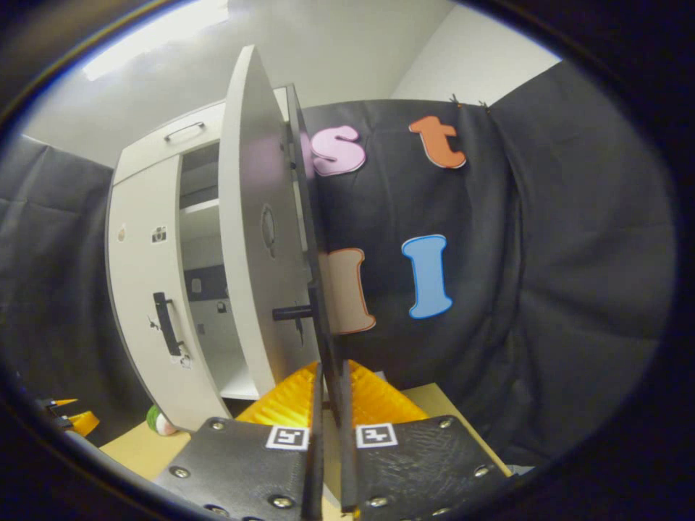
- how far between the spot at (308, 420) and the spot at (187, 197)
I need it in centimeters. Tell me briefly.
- ~83.9 cm
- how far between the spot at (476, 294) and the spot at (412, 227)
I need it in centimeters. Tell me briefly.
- ~36.7 cm
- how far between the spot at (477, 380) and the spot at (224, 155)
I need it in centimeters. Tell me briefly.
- ~124.7 cm
